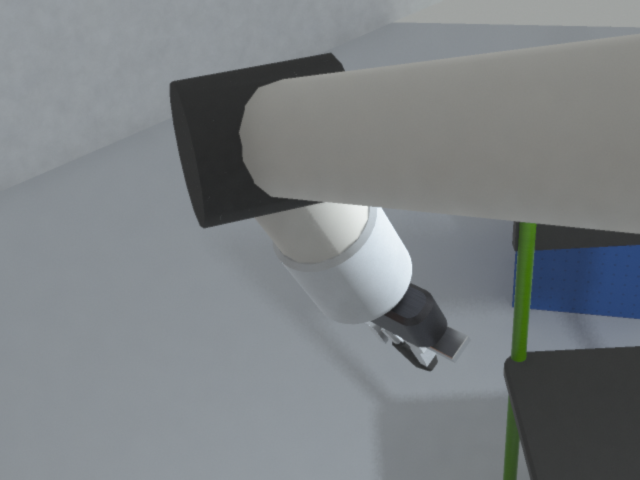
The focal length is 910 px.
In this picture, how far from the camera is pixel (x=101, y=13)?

336.1 cm.

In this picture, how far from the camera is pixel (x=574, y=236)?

153.1 cm.

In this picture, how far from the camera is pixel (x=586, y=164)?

23.6 cm.

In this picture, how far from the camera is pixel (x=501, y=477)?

203.1 cm.

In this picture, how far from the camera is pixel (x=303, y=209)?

44.6 cm.

